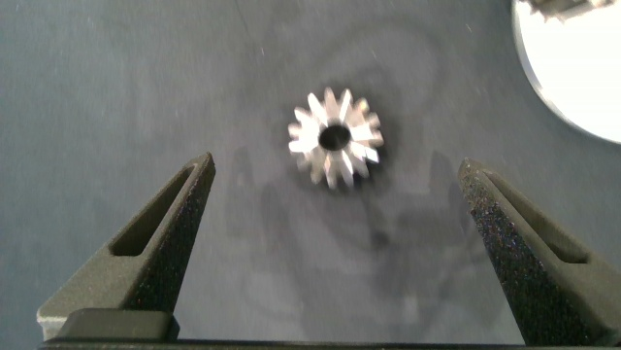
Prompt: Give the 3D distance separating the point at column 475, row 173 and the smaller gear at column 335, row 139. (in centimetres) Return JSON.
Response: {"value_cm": 6.3}

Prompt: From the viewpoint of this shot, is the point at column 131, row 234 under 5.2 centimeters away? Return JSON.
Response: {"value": false}

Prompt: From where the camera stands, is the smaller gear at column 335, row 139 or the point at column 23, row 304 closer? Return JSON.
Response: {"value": "smaller gear at column 335, row 139"}

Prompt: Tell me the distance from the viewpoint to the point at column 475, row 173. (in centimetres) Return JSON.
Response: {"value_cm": 11.1}

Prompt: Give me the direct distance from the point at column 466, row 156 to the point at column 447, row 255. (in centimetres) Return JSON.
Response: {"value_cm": 5.6}

